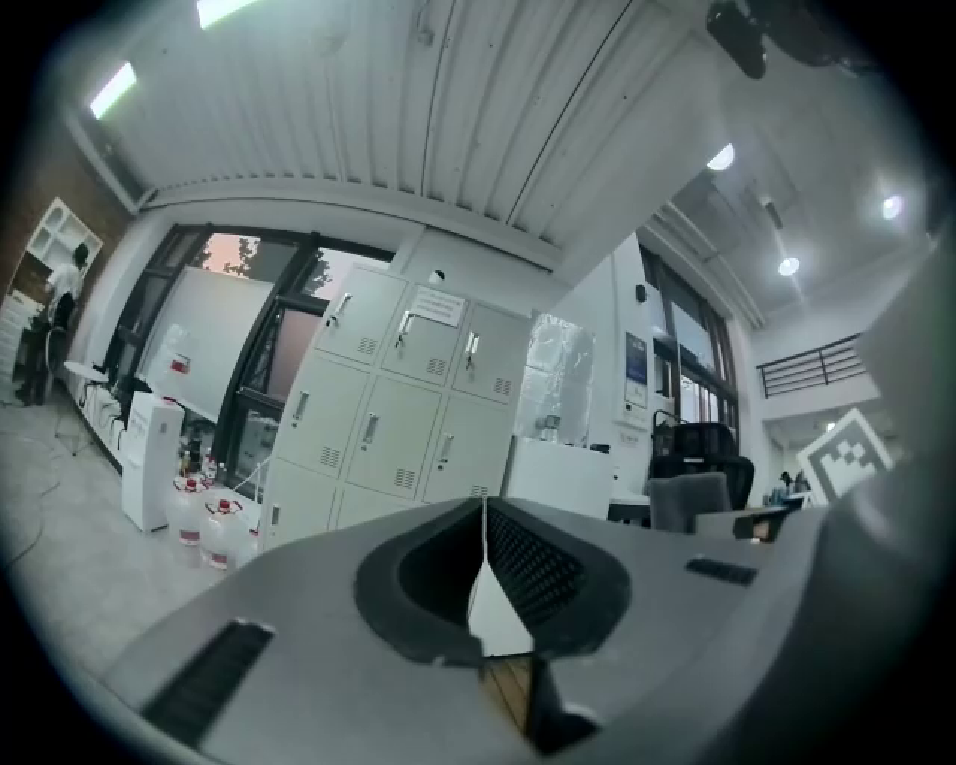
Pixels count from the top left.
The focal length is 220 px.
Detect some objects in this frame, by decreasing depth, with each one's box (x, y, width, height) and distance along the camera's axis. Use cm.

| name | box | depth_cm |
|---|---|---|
| framed wall poster | [624, 332, 23, 77] | 185.0 |
| grey metal locker | [453, 305, 76, 98] | 96.1 |
| grey metal locker | [382, 311, 78, 74] | 89.9 |
| grey metal locker | [424, 397, 88, 105] | 87.5 |
| grey metal locker | [315, 267, 91, 98] | 84.5 |
| grey metal locker | [347, 377, 94, 122] | 81.2 |
| grey metal locker | [276, 353, 93, 125] | 75.8 |
| white cabinet | [332, 486, 83, 43] | 70.9 |
| grey metal locker | [261, 459, 74, 91] | 65.1 |

